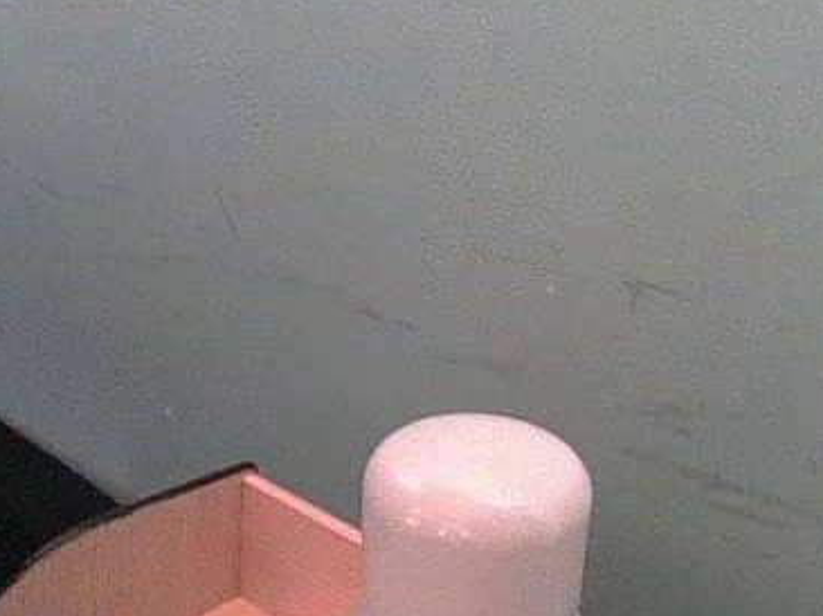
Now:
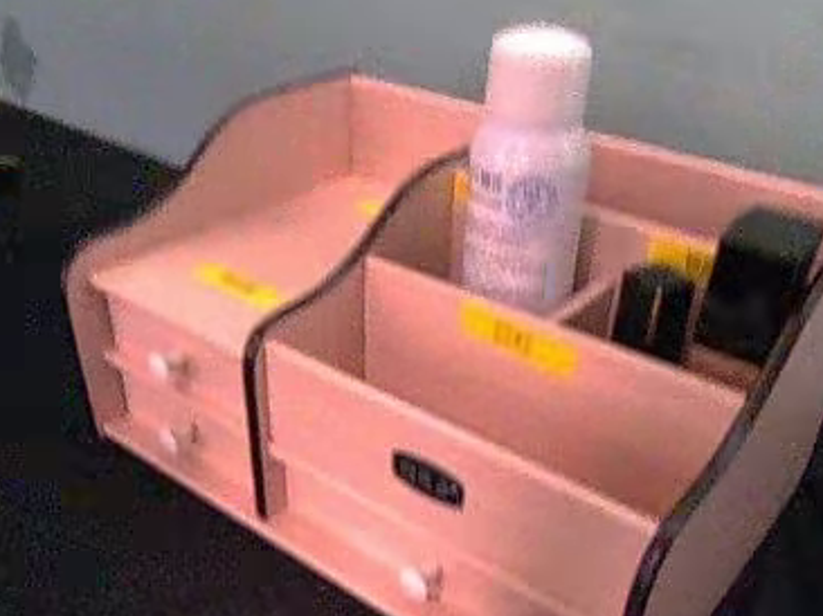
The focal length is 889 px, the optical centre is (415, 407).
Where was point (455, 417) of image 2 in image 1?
out of view
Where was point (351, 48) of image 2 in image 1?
[280, 388]
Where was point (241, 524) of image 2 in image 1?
out of view
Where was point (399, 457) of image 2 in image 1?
out of view
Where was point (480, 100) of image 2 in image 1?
hidden
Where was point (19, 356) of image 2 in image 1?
out of view
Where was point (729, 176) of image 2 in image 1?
out of view
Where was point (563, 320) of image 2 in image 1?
out of view
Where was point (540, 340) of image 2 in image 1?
out of view
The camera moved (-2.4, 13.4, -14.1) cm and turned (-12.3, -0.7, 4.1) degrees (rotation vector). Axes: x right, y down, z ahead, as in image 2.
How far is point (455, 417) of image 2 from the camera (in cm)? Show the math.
In image 1: out of view, so can't triangulate
Depth by eye ~ 36.2 cm
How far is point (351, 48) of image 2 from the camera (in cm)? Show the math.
In image 1: (280, 388)
Lens distortion: small
Corrected for the turn = (280, 388) rotated by (12.3, 0.7, -4.1) degrees = (280, 203)
Disparity in y = 203 - 48 = 155 px
Pixels from centre = 203 - 407 = -204 px
Depth = (focal length * move down - pixels from centre * move ahead) / disparity = (889 * 13.4 - (-204) * (-14.1)) / 155 = (11912.6 - 2876.4) / 155 = 9036.2 / 155 = 58.3 cm
